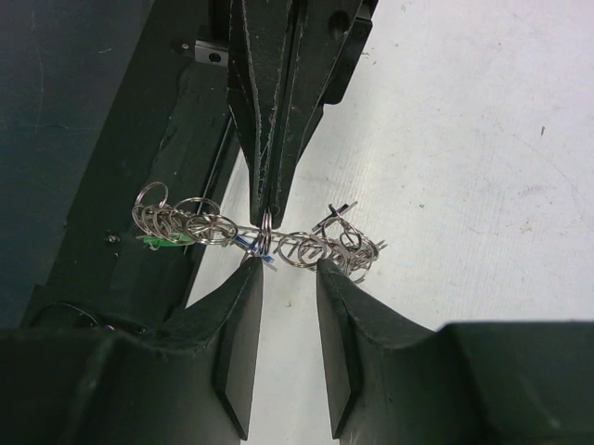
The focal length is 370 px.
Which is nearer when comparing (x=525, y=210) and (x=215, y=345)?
(x=215, y=345)

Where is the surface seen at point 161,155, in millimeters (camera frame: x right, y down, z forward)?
(-154, -76, 422)

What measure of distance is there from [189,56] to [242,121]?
320 mm

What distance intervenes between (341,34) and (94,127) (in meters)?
0.385

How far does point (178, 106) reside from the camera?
0.431m

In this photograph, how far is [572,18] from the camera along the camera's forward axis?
47.1 centimetres

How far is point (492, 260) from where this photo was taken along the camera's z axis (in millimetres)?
421

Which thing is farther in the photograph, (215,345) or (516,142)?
(516,142)

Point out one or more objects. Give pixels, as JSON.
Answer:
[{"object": "blue key", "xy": [245, 243]}, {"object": "keyring", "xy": [316, 248]}, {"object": "green key", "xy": [162, 243]}]

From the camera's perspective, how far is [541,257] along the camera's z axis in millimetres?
423

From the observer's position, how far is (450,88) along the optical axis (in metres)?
0.450

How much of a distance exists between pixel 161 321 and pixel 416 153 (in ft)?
1.144

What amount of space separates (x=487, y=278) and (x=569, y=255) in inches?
4.12

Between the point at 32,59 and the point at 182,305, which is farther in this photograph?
the point at 32,59

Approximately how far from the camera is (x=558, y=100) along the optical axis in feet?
1.488

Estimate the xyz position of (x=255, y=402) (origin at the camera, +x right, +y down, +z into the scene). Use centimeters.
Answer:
(-4.2, 19.3, 38.6)

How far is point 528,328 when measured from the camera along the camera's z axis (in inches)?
1.33

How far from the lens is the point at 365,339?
0.069 m
